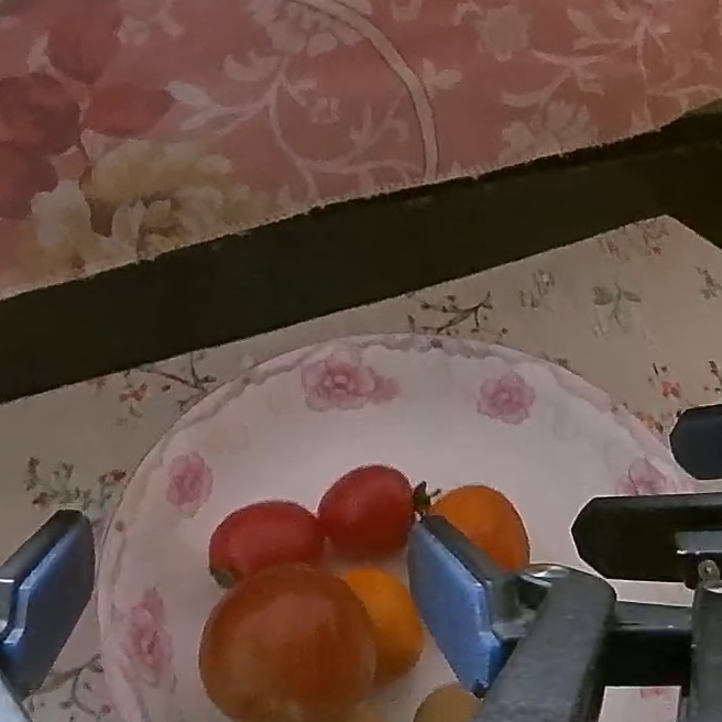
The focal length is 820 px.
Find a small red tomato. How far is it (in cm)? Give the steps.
Position in the image: (261, 534)
Endpoints: (209, 554), (318, 523)
Apparent size = sqrt((318 - 209)^2 + (554 - 523)^2) = 113 px
True size: about 3.4 cm
Distance = focal length * true size / apparent size = 820 * 3.4 / 113 = 24.7 cm
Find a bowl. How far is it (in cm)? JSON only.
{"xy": [451, 411], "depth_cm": 28.5}
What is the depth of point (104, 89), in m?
0.27
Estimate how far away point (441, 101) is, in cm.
30.6
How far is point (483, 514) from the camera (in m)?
0.23
